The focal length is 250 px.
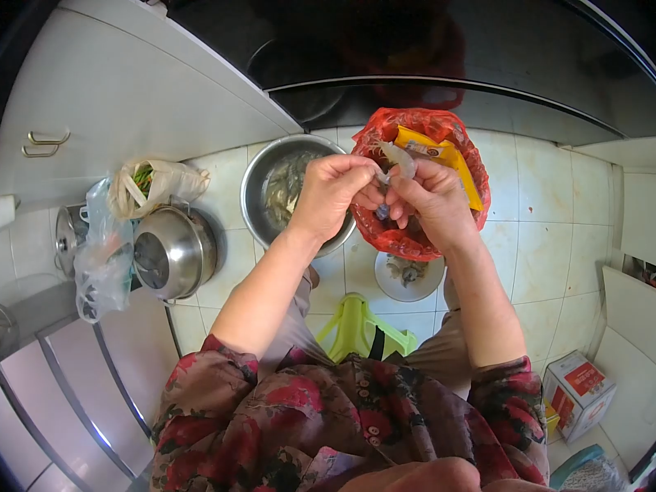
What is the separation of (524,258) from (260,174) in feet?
2.915

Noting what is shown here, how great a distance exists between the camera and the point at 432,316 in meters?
0.760

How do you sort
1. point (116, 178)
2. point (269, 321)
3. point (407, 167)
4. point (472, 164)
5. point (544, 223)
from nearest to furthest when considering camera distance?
point (407, 167), point (269, 321), point (472, 164), point (116, 178), point (544, 223)

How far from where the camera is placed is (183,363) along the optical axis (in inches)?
9.74

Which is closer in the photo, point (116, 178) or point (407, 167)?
point (407, 167)

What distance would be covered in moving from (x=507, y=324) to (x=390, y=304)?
532mm

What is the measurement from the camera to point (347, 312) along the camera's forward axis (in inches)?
27.66

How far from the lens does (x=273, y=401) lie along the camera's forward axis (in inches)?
9.04

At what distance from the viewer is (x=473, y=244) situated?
0.241 meters

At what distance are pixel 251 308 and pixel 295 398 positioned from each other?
0.398 ft

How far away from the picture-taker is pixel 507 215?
660 millimetres

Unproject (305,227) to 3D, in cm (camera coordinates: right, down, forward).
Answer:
(-2.4, -1.9, 26.9)

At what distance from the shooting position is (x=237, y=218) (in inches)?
32.86

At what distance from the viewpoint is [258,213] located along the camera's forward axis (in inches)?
27.93

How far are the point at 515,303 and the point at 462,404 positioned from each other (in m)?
0.696

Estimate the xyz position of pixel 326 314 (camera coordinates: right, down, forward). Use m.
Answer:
(-0.004, 0.220, 0.786)

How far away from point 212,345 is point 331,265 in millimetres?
515

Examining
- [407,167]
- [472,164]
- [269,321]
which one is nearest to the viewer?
[407,167]

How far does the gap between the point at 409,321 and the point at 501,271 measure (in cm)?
36.2

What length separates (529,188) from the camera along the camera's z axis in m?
0.625

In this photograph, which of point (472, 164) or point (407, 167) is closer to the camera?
point (407, 167)

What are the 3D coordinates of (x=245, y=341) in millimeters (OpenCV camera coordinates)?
(-108, 123, 300)
